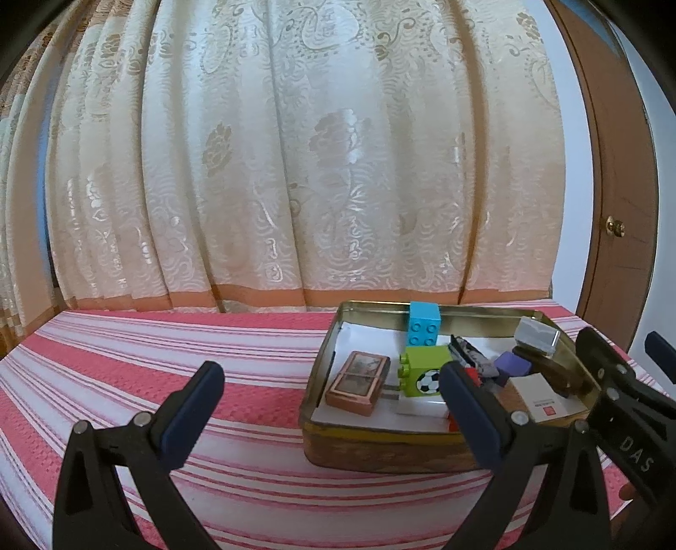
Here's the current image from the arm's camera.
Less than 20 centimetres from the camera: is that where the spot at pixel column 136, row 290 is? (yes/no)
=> No
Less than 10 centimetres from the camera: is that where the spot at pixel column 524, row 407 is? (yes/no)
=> No
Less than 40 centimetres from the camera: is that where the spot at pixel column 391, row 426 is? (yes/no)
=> Yes
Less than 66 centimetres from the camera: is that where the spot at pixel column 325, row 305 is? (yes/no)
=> Yes
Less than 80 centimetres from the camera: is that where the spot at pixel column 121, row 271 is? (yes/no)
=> Yes
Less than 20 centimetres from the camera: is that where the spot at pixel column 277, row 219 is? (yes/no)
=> No
